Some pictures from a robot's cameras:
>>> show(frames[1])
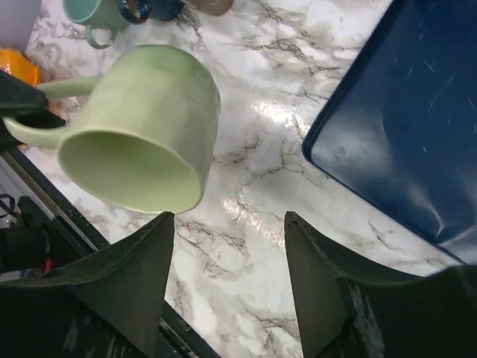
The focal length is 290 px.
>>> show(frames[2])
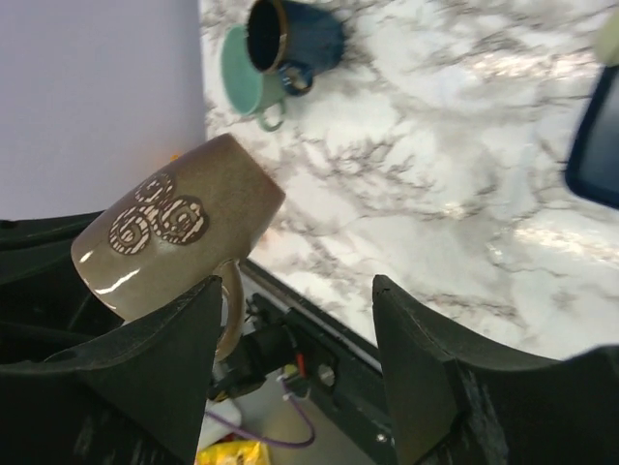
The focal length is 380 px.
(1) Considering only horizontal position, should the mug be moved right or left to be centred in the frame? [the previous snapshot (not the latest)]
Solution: right
